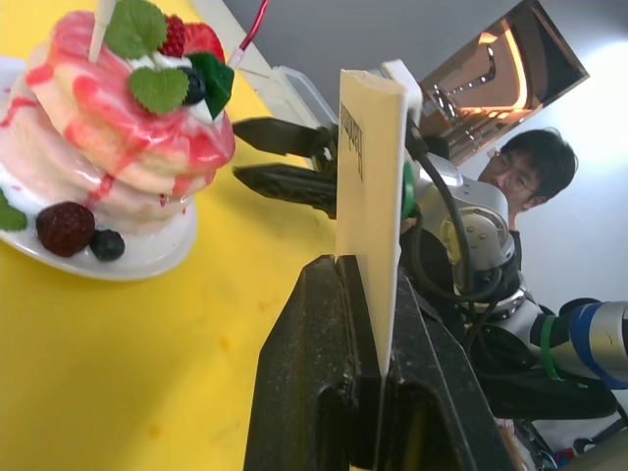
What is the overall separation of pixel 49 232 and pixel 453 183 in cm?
26.9

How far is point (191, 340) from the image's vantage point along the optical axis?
188 mm

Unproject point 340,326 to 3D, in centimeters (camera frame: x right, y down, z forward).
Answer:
(0.4, 1.5, 6.5)

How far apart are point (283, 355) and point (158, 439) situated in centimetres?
11.7

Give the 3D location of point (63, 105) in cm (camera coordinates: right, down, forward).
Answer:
(-8.8, -4.6, 13.5)

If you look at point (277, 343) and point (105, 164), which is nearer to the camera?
point (277, 343)

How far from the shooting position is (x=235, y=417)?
0.182 m

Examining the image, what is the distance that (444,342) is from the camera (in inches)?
2.65

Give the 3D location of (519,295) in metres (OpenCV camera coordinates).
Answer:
(0.188, 0.053, 0.352)

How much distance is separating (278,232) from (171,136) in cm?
17.8

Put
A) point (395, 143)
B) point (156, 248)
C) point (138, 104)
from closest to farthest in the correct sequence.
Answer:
point (395, 143) < point (138, 104) < point (156, 248)

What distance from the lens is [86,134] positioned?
13.8 centimetres

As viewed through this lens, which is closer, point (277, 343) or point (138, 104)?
point (277, 343)

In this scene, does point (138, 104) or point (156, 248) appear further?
point (156, 248)

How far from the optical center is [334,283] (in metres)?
0.076

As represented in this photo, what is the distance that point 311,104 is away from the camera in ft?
1.945

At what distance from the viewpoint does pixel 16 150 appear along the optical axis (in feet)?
0.471

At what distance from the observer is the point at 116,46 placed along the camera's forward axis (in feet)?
0.459

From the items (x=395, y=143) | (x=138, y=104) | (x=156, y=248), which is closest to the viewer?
(x=395, y=143)

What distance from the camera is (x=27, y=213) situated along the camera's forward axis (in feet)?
0.472

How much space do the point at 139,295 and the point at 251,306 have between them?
0.074 meters

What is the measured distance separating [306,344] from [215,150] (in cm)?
13.0

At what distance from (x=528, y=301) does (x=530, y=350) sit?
0.045 m
